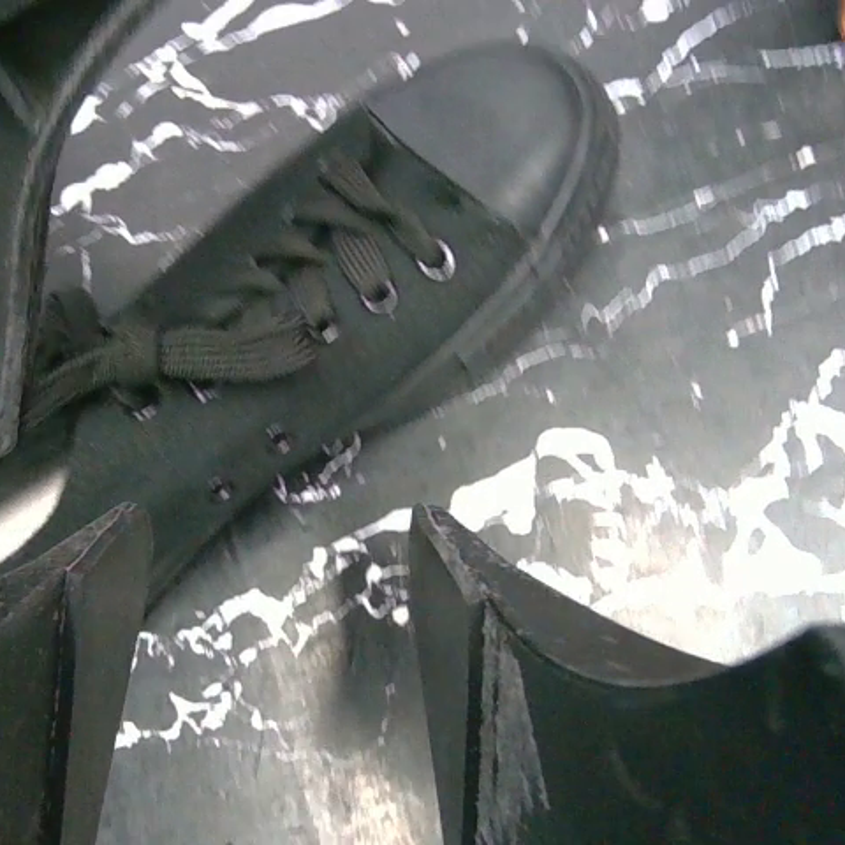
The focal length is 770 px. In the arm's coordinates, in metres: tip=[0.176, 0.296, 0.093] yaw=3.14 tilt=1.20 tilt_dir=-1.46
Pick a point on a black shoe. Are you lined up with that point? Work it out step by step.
Black shoe: at (347, 300)
Spot straight below the gripper: (361, 569)
Offset right in the image ≈ 0.009 m
Offset up in the image ≈ 0.061 m
Image right, in the arm's axes = (cos(yaw), sin(yaw)) = (cos(3.14), sin(3.14)) = (-1.000, 0.002)
Image up, in the arm's axes = (-sin(yaw), cos(yaw)) = (-0.002, -1.000)
Move = offset right · image right + offset up · image up = 0.009 · (-1.000, 0.002) + 0.061 · (-0.002, -1.000) = (-0.009, -0.061) m
New position = tip + move = (0.176, 0.296) + (-0.009, -0.061) = (0.167, 0.235) m
Length of the move = √((-0.009)² + (-0.061)²) = 0.062 m
Lined up (within 0.02 m)? 0.062 ≥ 0.02, so no
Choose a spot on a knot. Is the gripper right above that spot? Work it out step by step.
Knot: at (129, 352)
Spot straight below the gripper: (361, 569)
Offset right in the image ≈ -0.043 m
Offset up in the image ≈ 0.047 m
Image right, in the arm's axes = (cos(yaw), sin(yaw)) = (cos(3.14), sin(3.14)) = (-1.000, 0.002)
Image up, in the arm's axes = (-sin(yaw), cos(yaw)) = (-0.002, -1.000)
Move = offset right · image right + offset up · image up = -0.043 · (-1.000, 0.002) + 0.047 · (-0.002, -1.000) = (0.043, -0.047) m
New position = tip + move = (0.176, 0.296) + (0.043, -0.047) = (0.219, 0.249) m
Length of the move = √(0.043² + (-0.047)²) = 0.064 m
Lined up (within 0.02 m)? 0.064 ≥ 0.02, so no
